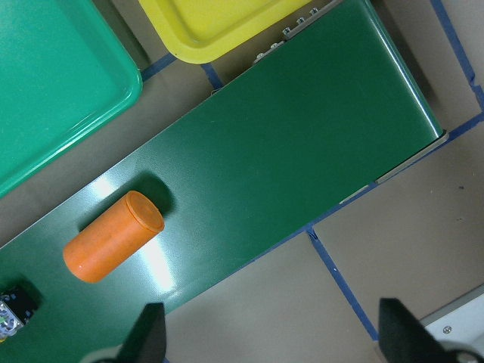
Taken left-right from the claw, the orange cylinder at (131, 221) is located 11 cm left.
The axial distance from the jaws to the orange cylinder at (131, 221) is 15 cm.
